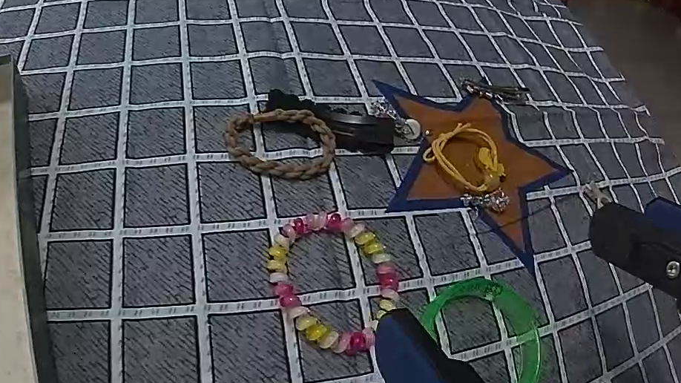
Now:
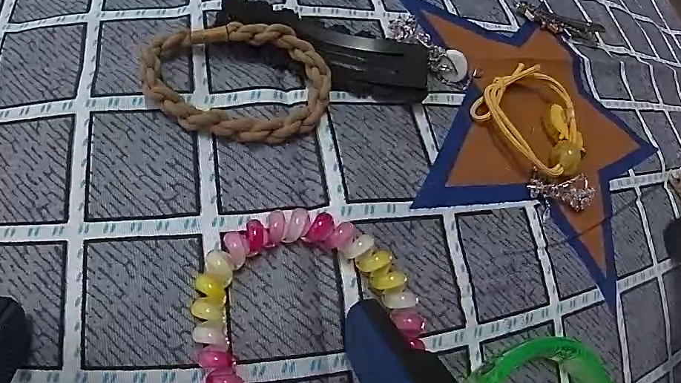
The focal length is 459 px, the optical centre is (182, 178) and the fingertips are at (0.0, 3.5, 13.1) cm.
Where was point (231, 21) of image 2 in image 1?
[276, 109]
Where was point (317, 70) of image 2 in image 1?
[327, 137]
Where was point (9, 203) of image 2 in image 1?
[151, 214]
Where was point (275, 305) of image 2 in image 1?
[312, 263]
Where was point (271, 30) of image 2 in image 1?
[300, 114]
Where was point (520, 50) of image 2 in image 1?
[461, 113]
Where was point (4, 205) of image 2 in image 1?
[147, 215]
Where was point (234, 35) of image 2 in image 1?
[278, 117]
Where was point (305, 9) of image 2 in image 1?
[318, 98]
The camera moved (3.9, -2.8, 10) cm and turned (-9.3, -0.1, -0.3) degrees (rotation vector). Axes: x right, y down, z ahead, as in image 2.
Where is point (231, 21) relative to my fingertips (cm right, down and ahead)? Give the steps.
In image 1: (276, 109)
Lens distortion: small
Corrected for the turn = (276, 109) rotated by (9.3, 0.1, 0.3) degrees = (281, 31)
Parallax in x = 281 - 231 = 50 px
Pixels from centre = 281 - 182 = 99 px
Depth = (focal length × move right - pixels from centre × move ahead) / parallax = (459 × 3.9 - 99 × 10) / 50 = (1790.1 - 990) / 50 = 800.1 / 50 = 16.0 cm
Right of the camera ≈ 1.8 cm
Down from the camera ≈ -5.7 cm
From the fingertips = (right, down, depth) - fingertips = (1.8, -5.7, 16.0) - (0.0, 3.5, 13.1) = (1.8, -9.2, 2.9) cm
Would closing now pinch that exact spot? no
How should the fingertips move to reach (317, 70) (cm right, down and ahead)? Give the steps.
In image 1: (327, 137)
Lens distortion: too large to triangulate
Estimated depth ≈ 14.6 cm
Right of the camera ≈ 4.5 cm
Down from the camera ≈ -3.6 cm
From the fingertips = (right, down, depth) - fingertips = (4.5, -3.6, 14.6) - (0.0, 3.5, 13.1) = (4.5, -7.1, 1.5) cm
Would closing now pinch that exact spot? no
